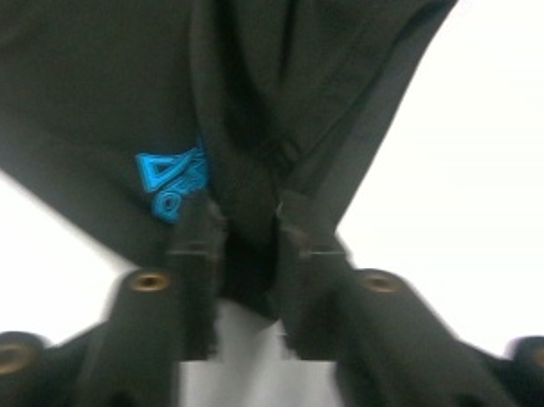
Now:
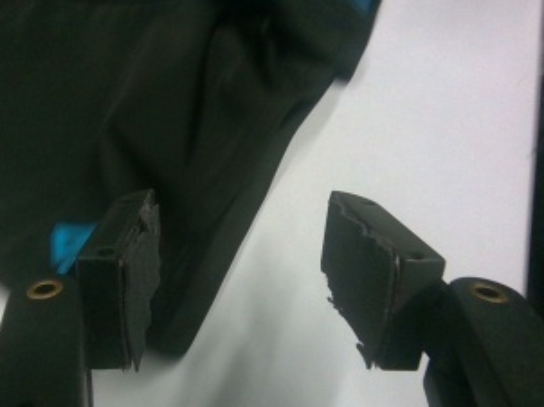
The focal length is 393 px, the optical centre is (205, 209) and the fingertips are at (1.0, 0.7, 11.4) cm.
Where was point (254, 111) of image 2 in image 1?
[362, 23]
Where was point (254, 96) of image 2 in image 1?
[365, 2]
